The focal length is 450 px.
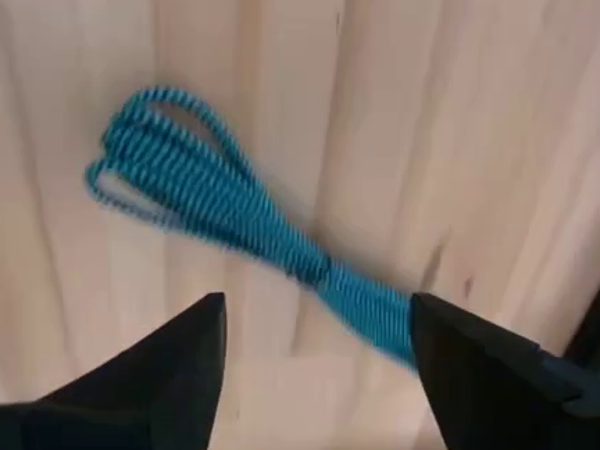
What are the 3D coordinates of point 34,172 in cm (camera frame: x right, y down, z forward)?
(-8.0, -1.6, 13.2)

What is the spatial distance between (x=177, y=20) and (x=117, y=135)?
3.6 cm

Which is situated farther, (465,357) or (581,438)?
(465,357)

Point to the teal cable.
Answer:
(243, 207)

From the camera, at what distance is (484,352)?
0.247ft

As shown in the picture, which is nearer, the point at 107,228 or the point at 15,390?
the point at 107,228

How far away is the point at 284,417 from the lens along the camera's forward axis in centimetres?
21.1

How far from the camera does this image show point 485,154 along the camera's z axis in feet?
0.540

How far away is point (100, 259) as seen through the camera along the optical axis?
0.151 m

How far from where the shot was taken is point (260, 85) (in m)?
0.135

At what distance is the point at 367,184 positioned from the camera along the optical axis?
0.159 meters

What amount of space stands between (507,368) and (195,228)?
103 mm

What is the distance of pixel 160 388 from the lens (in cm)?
6.0

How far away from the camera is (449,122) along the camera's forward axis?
15.5 centimetres

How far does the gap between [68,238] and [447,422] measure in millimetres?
124

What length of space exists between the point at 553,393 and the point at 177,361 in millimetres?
53

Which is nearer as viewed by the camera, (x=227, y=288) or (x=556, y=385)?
(x=556, y=385)

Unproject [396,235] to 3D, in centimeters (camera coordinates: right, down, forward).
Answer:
(3.7, 0.4, 17.3)
